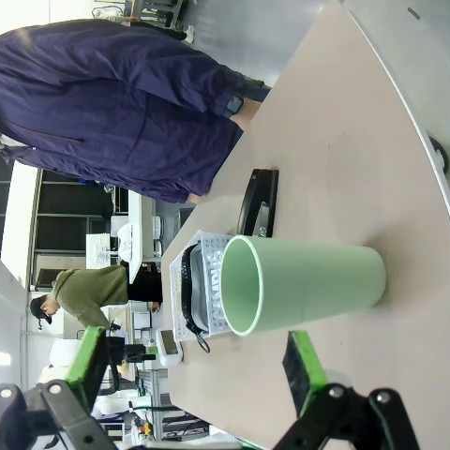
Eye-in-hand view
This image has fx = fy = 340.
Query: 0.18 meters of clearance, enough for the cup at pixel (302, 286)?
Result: Yes.
